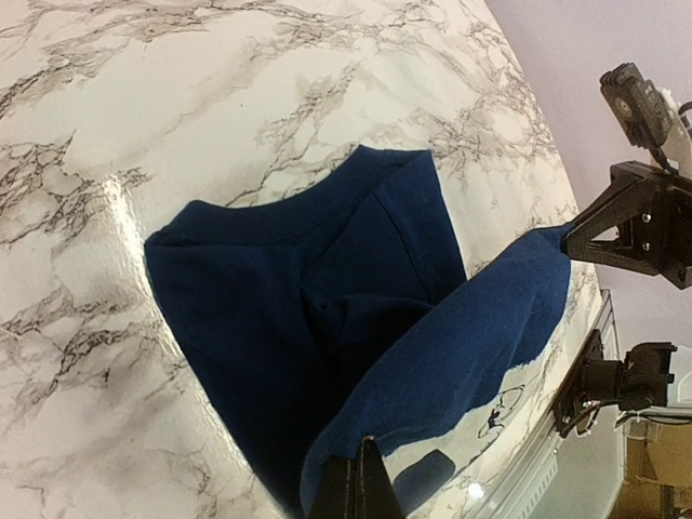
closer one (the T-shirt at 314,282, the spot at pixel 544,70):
The T-shirt at 314,282.
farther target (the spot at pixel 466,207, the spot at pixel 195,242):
The spot at pixel 466,207.
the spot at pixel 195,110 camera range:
203 mm.
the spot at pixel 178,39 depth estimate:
198 mm.
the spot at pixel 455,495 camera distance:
289 mm.
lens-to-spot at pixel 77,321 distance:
154 mm.
